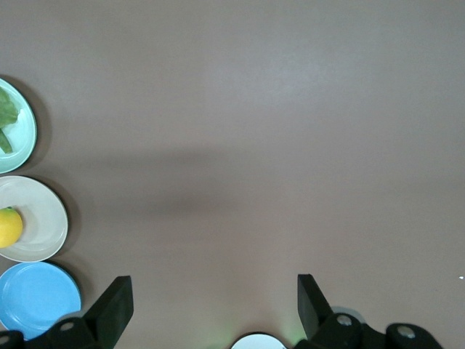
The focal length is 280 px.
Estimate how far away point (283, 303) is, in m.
0.654
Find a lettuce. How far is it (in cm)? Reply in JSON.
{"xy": [6, 120], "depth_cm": 56.1}
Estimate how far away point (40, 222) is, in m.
0.609
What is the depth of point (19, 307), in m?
0.654
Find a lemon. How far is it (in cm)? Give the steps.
Location: (9, 227)
Edge pixels: (11, 208), (11, 245)
Apparent span = 245 − 208 = 37 px
True span ≈ 7.7 cm
Distance = focal length × true span / apparent span = 280 × 7.7 / 37 = 58.3 cm
